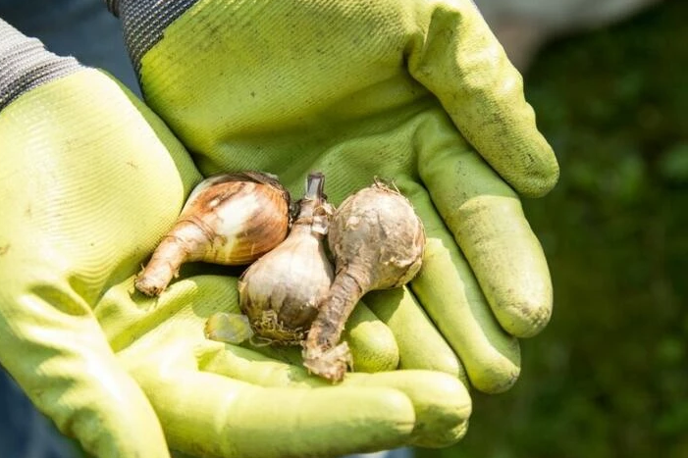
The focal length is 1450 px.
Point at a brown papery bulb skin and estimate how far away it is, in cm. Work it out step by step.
Pixel: (362, 267)
Edge pixels: (315, 373), (397, 192)
Span in pixels = √((397 − 315)² + (373 − 192)²) = 199 px
Actual span ≈ 7.2 cm
Depth = focal length × actual span ÷ span in pixels = 1450 × 7.2 ÷ 199 = 52.5 cm
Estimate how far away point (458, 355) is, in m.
0.519
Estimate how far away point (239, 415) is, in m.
0.486
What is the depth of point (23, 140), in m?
0.514
